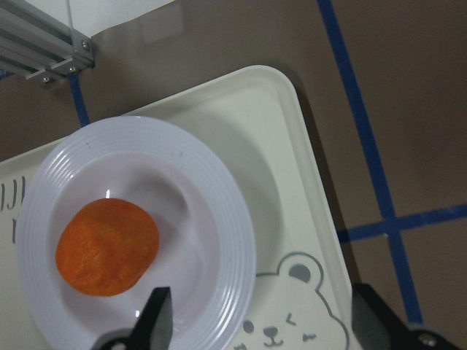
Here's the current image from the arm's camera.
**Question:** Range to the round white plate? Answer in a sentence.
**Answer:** The depth at the round white plate is 278 mm.

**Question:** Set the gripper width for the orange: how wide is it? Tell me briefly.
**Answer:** Measured across, the orange comes to 65 mm.

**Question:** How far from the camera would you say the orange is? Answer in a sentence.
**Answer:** Along the camera's viewing axis, the orange is 234 mm out.

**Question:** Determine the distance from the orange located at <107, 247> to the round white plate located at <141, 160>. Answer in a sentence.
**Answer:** The round white plate located at <141, 160> lies at a distance from the orange located at <107, 247> of about 77 mm.

